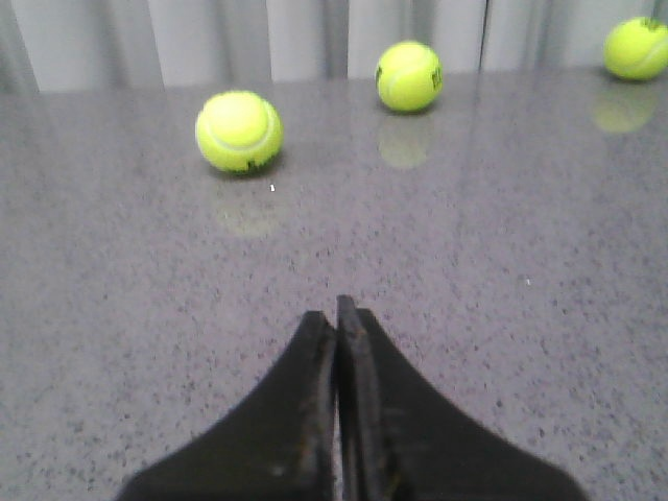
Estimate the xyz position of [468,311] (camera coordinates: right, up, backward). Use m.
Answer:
(0.072, -0.045, -0.277)

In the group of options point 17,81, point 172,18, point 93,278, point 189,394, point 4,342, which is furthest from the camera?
point 17,81

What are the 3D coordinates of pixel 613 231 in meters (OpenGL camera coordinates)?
(0.176, -0.002, -0.327)

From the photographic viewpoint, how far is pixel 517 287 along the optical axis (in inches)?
11.41

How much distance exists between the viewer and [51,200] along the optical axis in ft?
1.358

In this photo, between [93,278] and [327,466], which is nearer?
[327,466]

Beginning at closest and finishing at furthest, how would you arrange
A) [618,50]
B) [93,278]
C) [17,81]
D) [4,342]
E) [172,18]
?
1. [4,342]
2. [93,278]
3. [618,50]
4. [172,18]
5. [17,81]

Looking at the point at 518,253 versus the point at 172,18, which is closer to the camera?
the point at 518,253

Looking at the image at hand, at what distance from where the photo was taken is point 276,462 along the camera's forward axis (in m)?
0.060

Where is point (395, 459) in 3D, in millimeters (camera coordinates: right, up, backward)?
(7, -28, -63)

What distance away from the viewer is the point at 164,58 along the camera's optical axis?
0.629 m

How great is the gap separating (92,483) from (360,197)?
0.246 meters

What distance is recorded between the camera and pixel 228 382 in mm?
248

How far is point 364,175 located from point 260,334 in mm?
183

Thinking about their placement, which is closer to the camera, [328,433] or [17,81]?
[328,433]

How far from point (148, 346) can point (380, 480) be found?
0.231 m

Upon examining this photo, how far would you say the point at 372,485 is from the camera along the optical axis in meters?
0.072

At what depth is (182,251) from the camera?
13.50 inches

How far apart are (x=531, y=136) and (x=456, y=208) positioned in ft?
0.466

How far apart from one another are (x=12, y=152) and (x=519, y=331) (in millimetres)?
489

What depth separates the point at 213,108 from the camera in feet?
1.303

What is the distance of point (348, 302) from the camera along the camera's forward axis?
0.127 metres

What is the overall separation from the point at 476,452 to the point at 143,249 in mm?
318
